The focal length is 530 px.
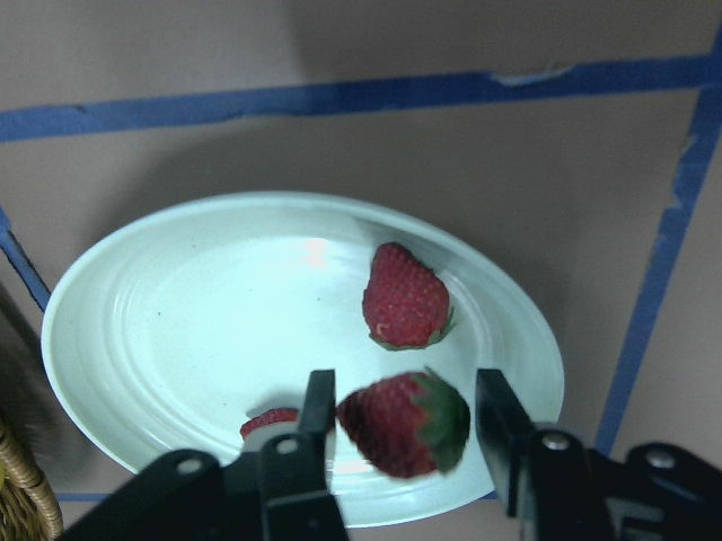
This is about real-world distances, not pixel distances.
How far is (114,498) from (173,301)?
108mm

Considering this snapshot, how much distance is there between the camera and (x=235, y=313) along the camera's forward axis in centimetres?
20.0

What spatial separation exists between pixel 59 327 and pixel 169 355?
44 mm

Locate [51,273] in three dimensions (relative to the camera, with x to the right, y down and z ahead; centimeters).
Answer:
(-12.1, 0.2, 20.1)

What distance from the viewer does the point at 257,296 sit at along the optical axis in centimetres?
19.4

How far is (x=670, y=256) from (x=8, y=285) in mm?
248

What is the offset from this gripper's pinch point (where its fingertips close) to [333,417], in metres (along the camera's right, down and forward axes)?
(-0.021, 0.000, -0.022)

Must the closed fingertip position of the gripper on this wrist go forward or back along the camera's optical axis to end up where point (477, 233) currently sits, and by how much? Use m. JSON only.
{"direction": "forward", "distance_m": 0.022}

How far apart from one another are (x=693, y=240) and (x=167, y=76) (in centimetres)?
17.6

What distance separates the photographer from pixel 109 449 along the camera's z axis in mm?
229

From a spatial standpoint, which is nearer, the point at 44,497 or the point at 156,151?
the point at 156,151

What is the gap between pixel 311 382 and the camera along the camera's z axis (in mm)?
142

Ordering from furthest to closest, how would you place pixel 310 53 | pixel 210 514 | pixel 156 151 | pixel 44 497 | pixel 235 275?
pixel 44 497 → pixel 235 275 → pixel 156 151 → pixel 310 53 → pixel 210 514

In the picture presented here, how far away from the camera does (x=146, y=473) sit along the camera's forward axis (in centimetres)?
10.0

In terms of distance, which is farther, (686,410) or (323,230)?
(686,410)

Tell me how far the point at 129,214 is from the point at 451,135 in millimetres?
111

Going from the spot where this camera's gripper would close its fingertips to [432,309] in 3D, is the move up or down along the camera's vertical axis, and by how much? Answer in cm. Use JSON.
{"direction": "up", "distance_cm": 2.6}

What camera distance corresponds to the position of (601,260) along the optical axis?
186 millimetres

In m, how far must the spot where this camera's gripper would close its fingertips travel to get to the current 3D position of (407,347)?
0.018

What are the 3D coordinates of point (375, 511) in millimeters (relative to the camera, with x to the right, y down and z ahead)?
(3, 122, 265)

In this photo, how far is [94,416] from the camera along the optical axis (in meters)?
0.221

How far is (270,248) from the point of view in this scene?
174mm

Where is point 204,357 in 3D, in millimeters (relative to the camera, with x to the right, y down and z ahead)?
(-68, 37, 217)

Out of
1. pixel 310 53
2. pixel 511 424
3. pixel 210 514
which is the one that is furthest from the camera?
pixel 310 53

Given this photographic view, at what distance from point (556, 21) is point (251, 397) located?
0.184 m

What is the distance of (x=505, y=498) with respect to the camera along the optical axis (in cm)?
12.7

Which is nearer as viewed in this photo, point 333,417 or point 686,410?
point 333,417
